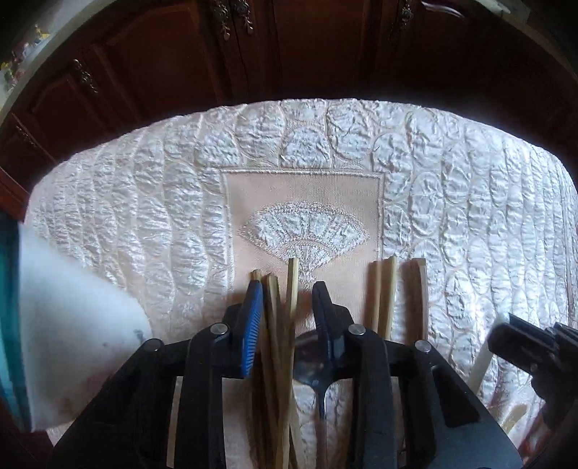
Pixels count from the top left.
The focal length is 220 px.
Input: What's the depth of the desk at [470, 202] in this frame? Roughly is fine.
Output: The z-distance from the camera to the desk at [470, 202] is 123 millimetres.
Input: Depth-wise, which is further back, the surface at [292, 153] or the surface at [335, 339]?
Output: Comparing the surface at [335, 339] and the surface at [292, 153], the more distant object is the surface at [292, 153].
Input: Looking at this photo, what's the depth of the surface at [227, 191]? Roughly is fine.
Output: The distance between the lens and the surface at [227, 191] is 136 millimetres.
